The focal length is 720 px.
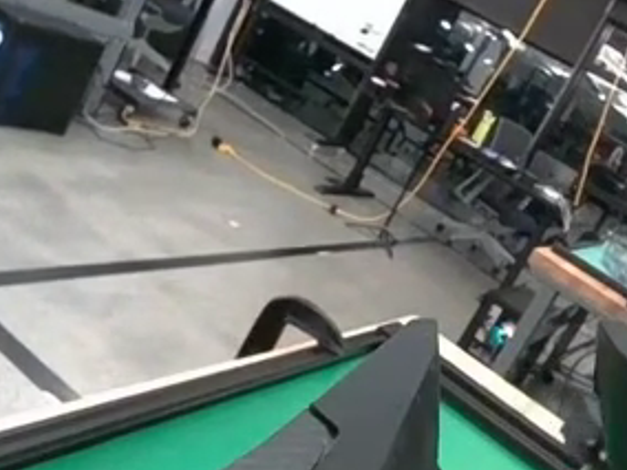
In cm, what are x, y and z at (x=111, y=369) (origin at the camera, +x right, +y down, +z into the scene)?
(-52.5, 36.1, 205.9)

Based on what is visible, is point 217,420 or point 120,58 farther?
point 120,58

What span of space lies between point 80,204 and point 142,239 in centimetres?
27.3

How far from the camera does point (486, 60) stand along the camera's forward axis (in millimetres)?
4709

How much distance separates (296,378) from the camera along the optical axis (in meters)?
0.732

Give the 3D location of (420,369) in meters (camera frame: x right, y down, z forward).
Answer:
(0.013, 0.016, 0.085)

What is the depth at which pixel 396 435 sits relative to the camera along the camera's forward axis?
6.9 cm

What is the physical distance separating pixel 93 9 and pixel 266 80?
218.3 centimetres

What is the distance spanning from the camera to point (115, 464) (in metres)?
0.521

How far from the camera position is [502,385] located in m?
0.930

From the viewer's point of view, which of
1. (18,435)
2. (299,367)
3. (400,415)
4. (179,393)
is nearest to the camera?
(400,415)

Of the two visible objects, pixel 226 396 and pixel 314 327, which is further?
pixel 314 327

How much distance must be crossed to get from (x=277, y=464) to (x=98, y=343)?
2.167 metres

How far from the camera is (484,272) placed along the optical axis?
4.685 m

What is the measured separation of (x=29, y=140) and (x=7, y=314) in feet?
4.436

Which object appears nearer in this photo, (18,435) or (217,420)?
(18,435)

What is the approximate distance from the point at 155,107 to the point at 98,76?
21.60 inches

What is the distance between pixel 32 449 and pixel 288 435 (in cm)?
46.7

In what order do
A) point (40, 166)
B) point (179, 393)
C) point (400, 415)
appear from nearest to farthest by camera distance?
point (400, 415) → point (179, 393) → point (40, 166)

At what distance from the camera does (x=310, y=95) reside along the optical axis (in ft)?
17.886

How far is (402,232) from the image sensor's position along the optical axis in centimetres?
460.7

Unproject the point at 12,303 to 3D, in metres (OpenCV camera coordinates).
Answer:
(-0.801, 0.186, 2.139)

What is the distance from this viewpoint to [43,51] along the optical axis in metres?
3.128
